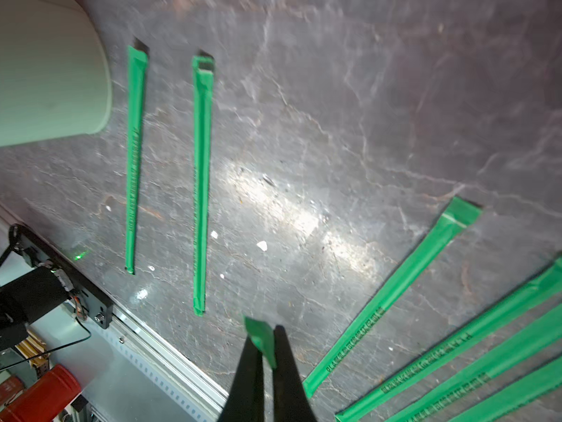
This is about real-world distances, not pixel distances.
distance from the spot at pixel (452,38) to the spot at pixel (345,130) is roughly 6 centimeters
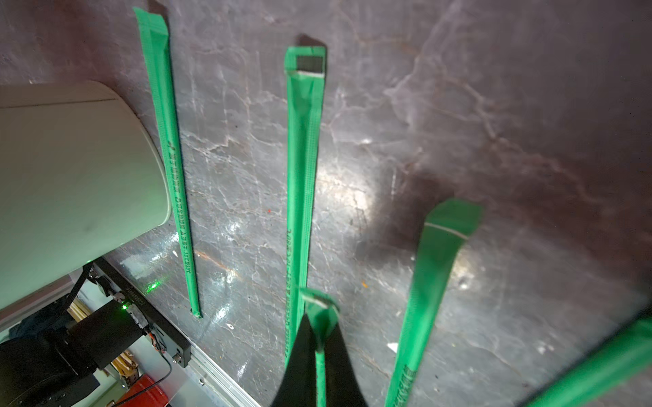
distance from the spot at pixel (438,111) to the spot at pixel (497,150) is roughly 2 centimeters
